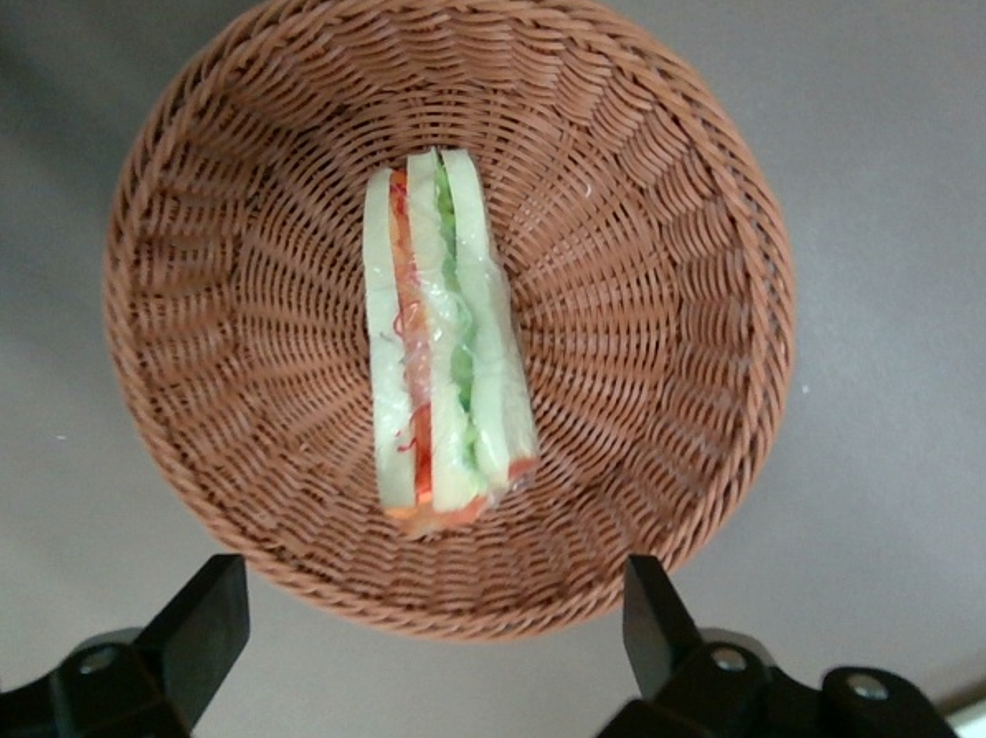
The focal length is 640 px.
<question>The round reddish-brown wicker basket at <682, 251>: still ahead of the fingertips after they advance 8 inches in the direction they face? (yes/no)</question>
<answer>No</answer>
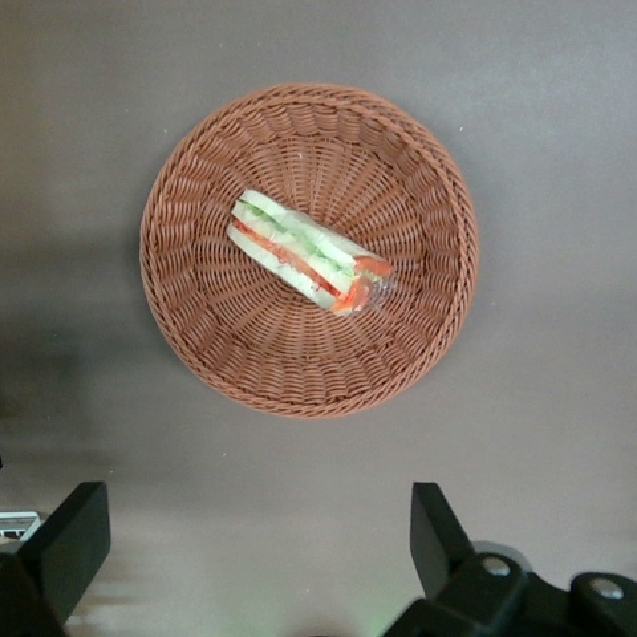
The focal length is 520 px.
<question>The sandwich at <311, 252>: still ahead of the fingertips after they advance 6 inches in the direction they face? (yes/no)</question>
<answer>Yes</answer>
